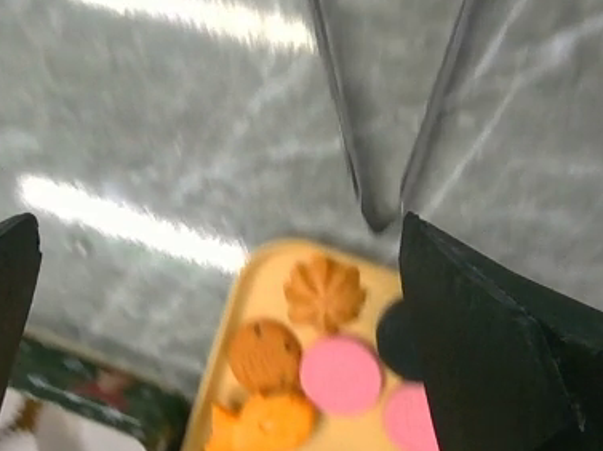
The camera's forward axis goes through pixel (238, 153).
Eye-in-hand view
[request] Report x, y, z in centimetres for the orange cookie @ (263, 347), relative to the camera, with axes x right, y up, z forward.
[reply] [1.4, -10.8, 34.8]
